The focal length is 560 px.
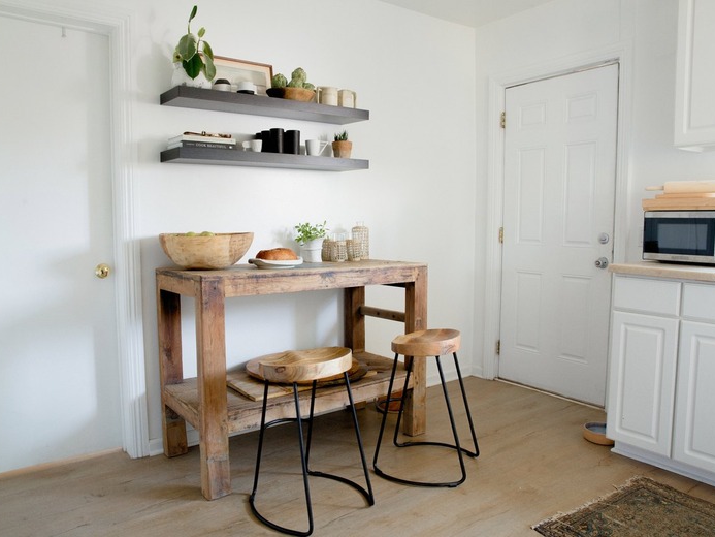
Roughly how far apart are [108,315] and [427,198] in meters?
2.14

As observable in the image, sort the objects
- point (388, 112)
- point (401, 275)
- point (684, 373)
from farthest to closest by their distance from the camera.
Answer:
point (388, 112) → point (401, 275) → point (684, 373)

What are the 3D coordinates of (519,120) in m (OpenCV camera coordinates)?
(1.10, -1.01, 3.80)

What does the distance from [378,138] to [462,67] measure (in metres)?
0.98

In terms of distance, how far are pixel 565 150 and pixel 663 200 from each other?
3.04ft

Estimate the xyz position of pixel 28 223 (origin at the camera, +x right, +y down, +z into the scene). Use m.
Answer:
(-1.48, -0.20, 2.50)

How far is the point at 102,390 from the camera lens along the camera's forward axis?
107 inches

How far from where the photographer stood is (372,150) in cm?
350

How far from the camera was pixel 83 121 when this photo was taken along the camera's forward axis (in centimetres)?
261

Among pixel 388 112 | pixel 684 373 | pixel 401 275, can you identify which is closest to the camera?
pixel 684 373

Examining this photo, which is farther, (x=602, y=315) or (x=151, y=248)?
(x=602, y=315)

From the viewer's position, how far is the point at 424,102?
376cm

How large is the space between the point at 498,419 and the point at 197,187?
82.5 inches

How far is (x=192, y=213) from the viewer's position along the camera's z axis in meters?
2.80

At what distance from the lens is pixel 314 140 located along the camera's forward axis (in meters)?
3.01

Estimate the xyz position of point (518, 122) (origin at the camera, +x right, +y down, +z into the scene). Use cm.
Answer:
(110, -100, 381)

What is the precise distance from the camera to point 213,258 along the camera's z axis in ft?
8.04

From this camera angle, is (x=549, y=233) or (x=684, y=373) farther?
(x=549, y=233)

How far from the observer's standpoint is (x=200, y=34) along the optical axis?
100 inches

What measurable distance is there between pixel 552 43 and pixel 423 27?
84cm

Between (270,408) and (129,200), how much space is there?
118cm

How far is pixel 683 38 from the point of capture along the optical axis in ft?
8.47
